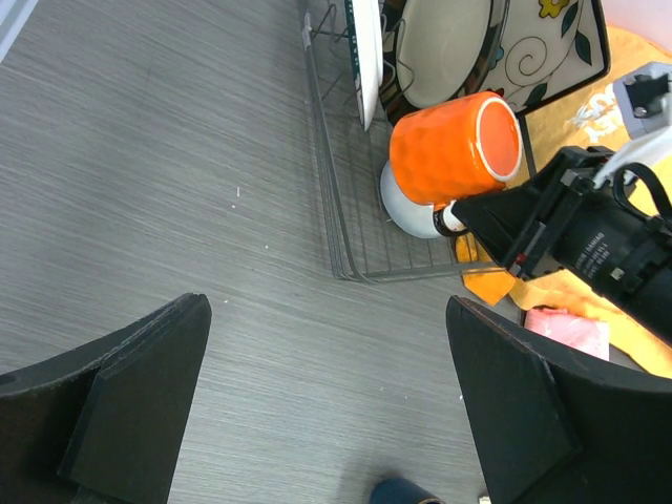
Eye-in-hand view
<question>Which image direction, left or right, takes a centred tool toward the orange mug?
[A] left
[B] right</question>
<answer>B</answer>
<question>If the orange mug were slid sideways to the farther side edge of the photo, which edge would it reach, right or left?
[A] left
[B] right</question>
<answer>A</answer>
